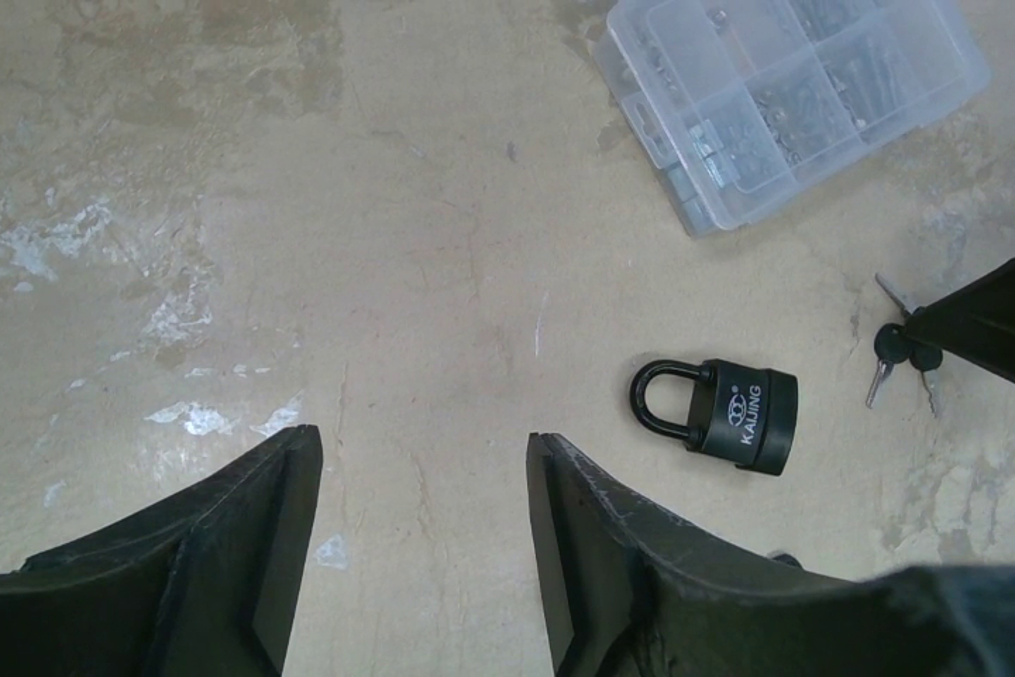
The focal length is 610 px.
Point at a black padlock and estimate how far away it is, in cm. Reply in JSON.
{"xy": [742, 419], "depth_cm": 31.9}
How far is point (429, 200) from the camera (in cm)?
32.7
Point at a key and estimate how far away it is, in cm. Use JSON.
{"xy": [891, 346], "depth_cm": 36.9}
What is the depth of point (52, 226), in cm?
29.2
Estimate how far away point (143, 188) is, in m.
0.30
